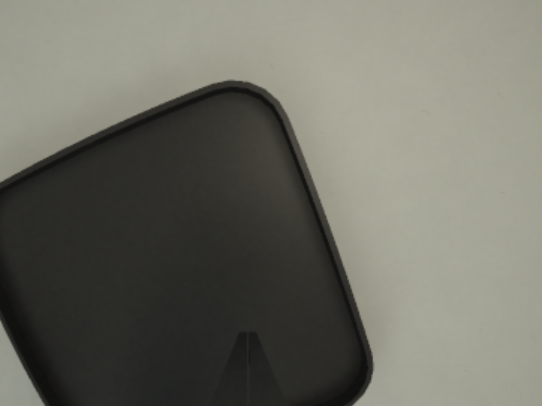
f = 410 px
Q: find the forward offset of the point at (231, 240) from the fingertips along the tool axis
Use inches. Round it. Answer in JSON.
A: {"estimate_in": 6}
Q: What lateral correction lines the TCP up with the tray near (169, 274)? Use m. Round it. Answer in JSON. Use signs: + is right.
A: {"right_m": -0.06}
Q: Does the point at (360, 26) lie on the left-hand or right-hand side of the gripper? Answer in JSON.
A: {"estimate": "right"}
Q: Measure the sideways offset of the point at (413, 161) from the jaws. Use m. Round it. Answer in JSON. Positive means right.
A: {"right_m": 0.14}
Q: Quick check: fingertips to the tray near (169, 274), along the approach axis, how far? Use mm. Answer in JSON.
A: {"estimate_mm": 136}
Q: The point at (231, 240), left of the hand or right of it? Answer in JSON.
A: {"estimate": "left"}
